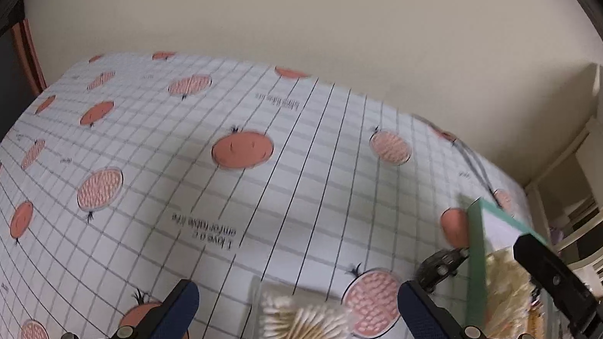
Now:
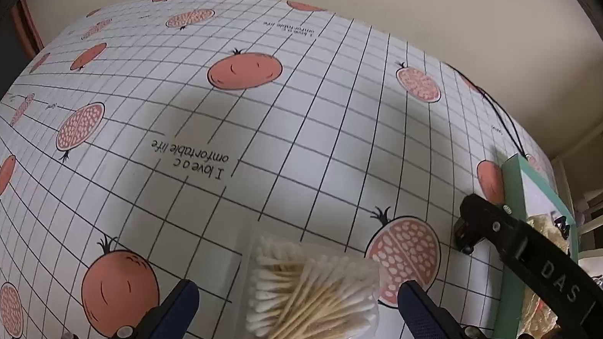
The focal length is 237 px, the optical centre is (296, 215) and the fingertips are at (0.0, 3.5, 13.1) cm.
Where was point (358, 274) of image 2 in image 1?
[335, 316]
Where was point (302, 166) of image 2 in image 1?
[292, 236]
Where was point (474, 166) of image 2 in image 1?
[438, 216]
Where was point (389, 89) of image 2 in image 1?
[363, 158]
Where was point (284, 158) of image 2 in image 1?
[279, 230]
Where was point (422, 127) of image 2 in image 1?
[391, 189]
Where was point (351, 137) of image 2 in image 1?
[330, 207]
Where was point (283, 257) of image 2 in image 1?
[281, 307]
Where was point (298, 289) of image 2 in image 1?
[293, 328]
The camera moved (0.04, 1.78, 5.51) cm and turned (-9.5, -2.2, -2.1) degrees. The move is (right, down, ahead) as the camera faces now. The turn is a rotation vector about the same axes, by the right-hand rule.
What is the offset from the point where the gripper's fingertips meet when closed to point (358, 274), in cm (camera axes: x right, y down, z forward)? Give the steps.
Same point in image 1: (335, 316)
Lens distortion: small
Without the rotation = (335, 316) rotated by (9.5, 2.2, 2.1) degrees = (339, 274)
Parallax in x = 339 - 358 = -19 px
Pixels from centre = 339 - 296 = 43 px
Depth = (focal length * move right - pixels from centre * move ahead) / parallax = (237 * 0.04 - 43 * 5.51) / (-19) = (9.48 - 236.93) / (-19) = -227.45 / (-19) = 12.0 cm
Right of the camera ≈ 3.3 cm
Down from the camera ≈ 3.2 cm
Offset = (right, down, depth) - fingertips = (3.3, 3.2, 12.0) - (0.0, 3.5, 13.1) = (3.3, -0.3, -1.1) cm
Between the fingers? maybe
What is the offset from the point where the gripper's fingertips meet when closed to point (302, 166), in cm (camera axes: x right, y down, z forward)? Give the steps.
Same point in image 1: (292, 236)
Lens distortion: small
Without the rotation = (292, 236) rotated by (9.5, 2.2, 2.1) degrees = (301, 197)
Parallax in y = 197 - 166 = 31 px
Pixels from centre = 197 - 215 = -18 px
Depth = (focal length * move down - pixels from centre * move ahead) / parallax = (237 * 1.78 - (-18) * 5.51) / 31 = (421.86 - (-99.18)) / 31 = 521.04 / 31 = 16.8 cm
Right of the camera = (x - centre x) * depth / focal length = (302 - 296) * 16.8 / 237 = 0.4 cm
Down from the camera = (y - centre y) * depth / focal length = (166 - 215) * 16.8 / 237 = -3.5 cm
Offset = (right, down, depth) - fingertips = (0.4, -3.5, 16.8) - (0.0, 3.5, 13.1) = (0.4, -7.0, 3.7) cm
Between the fingers? no
